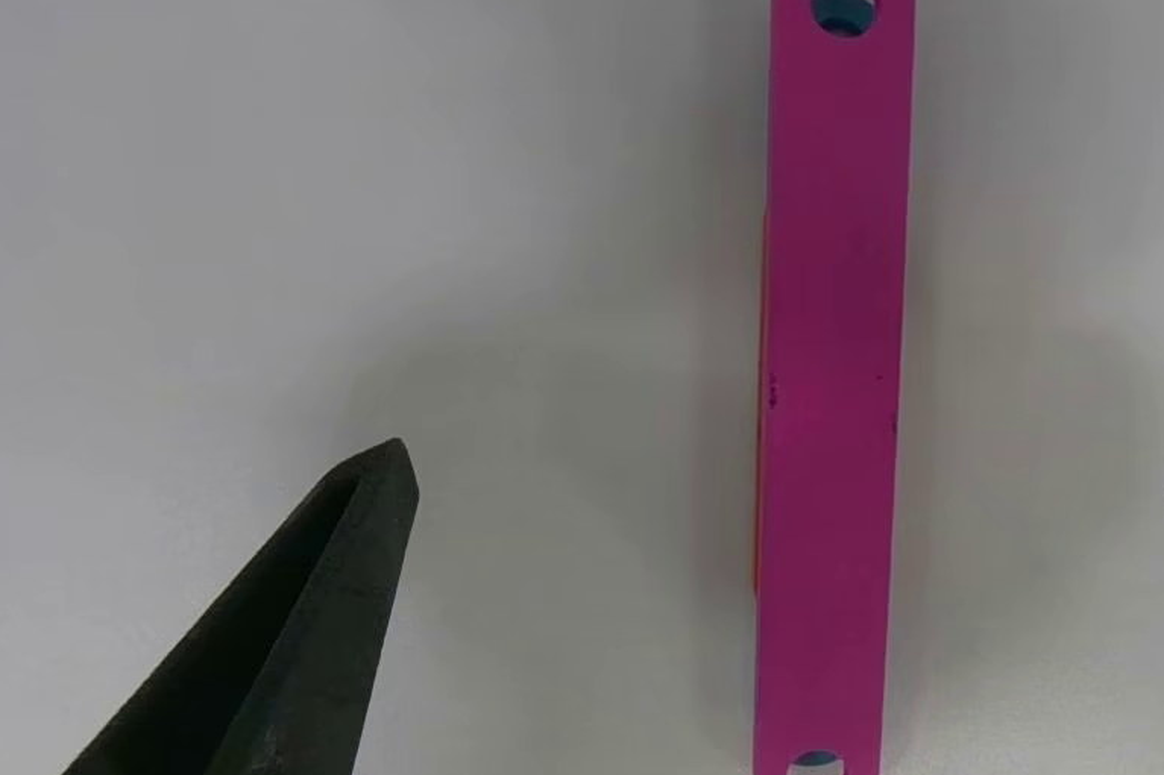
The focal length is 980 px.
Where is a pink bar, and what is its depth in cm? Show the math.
Position in the image: (841, 76)
Edge pixels: (761, 399), (897, 403)
Size in pixels = √((897 − 761)² + (403 − 399)²) = 136 px
Actual size ≈ 2.0 cm
Distance from the camera = focal length × actual size ÷ size in pixels = 980 × 2.0 ÷ 136 = 14.4 cm
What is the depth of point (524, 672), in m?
0.159
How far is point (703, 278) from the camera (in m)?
0.152
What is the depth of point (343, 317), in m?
0.149
